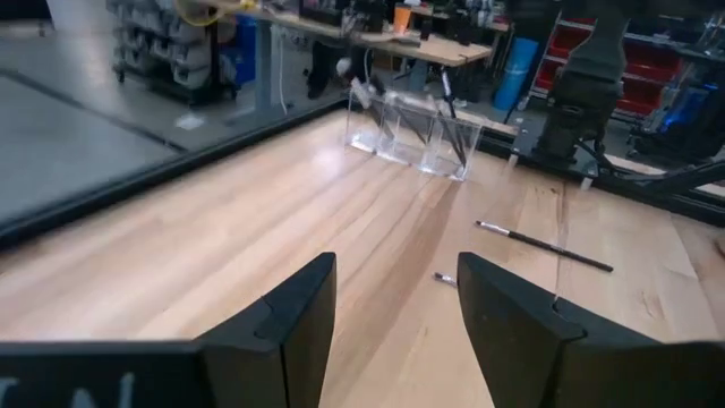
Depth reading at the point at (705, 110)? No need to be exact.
2.8 m.
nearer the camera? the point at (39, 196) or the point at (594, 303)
The point at (594, 303).
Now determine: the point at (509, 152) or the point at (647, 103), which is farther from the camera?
The point at (647, 103).
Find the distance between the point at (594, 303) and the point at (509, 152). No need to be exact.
0.3 m.
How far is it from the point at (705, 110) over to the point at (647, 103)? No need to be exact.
0.4 m.
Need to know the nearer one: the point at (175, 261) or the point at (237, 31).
The point at (175, 261).
